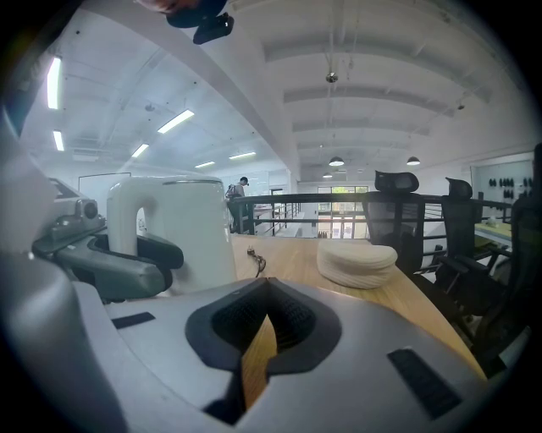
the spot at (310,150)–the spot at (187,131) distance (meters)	4.1
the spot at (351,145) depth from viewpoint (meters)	3.7
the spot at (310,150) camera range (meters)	4.3
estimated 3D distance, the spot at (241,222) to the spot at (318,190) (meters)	4.6
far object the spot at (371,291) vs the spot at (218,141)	spot at (218,141)
